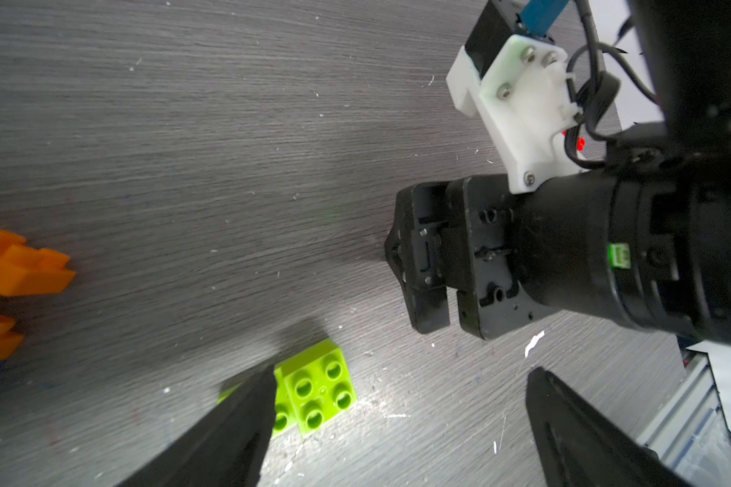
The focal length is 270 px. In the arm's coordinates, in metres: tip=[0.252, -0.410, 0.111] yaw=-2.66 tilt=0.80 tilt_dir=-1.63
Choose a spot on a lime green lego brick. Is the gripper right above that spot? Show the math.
Lime green lego brick: pixel (315, 374)
Spot straight below the gripper: (341, 354)
Offset right in the image ≈ -0.014 m
Offset up in the image ≈ -0.008 m
Image right, in the arm's axes = (cos(yaw), sin(yaw)) = (cos(-2.66), sin(-2.66)) = (-0.886, -0.463)
Image up, in the arm's axes = (-sin(yaw), cos(yaw)) = (0.463, -0.886)
Move = offset right * image right + offset up * image up = -0.014 * (-0.886, -0.463) + (-0.008) * (0.463, -0.886) = (0.009, 0.014) m
Goal = tip + move = (0.252, -0.410) + (0.009, 0.014) = (0.261, -0.396) m
Length of the move = sqrt(0.009^2 + 0.014^2) = 0.017 m
Lined up (within 0.02 m)? 0.017 < 0.02, so yes
